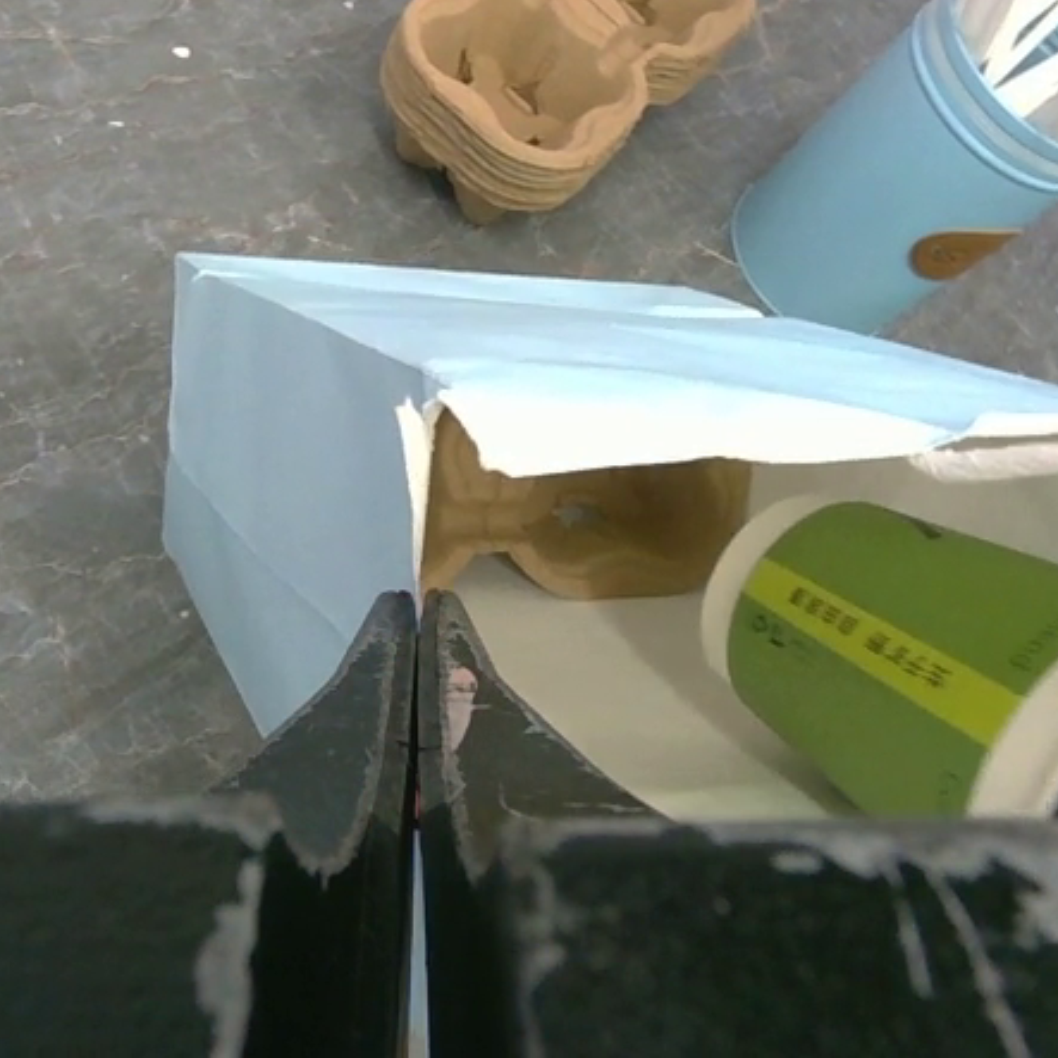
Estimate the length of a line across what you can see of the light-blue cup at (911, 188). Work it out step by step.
Physical span ≈ 9.9 cm
Edge pixels: (831, 110), (982, 256)
Span in pixels = √((982 - 831)² + (256 - 110)²) = 210 px
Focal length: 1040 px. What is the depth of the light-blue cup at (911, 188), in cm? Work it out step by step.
Distance = focal length × physical span / span in pixels = 1040 × 9.9 / 210 = 49.0 cm
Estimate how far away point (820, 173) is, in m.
0.50
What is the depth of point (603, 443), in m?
0.13
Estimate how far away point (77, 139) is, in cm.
44.4
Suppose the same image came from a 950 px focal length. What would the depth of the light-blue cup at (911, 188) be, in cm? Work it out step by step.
Distance = focal length × physical span / span in pixels = 950 × 9.9 / 210 = 44.8 cm
